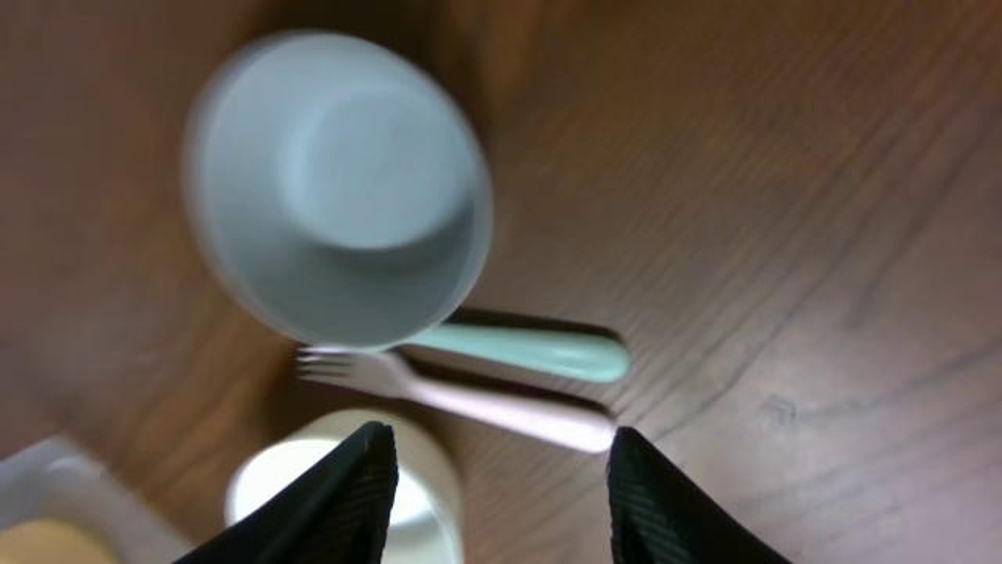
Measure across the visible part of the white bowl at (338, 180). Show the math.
True size ≈ 12.4 cm
Edge pixels: (338, 36), (338, 343)
Apparent size = 343 - 36 = 307 px
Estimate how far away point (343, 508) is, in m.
0.07
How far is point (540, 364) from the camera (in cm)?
24.4
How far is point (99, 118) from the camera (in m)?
0.25
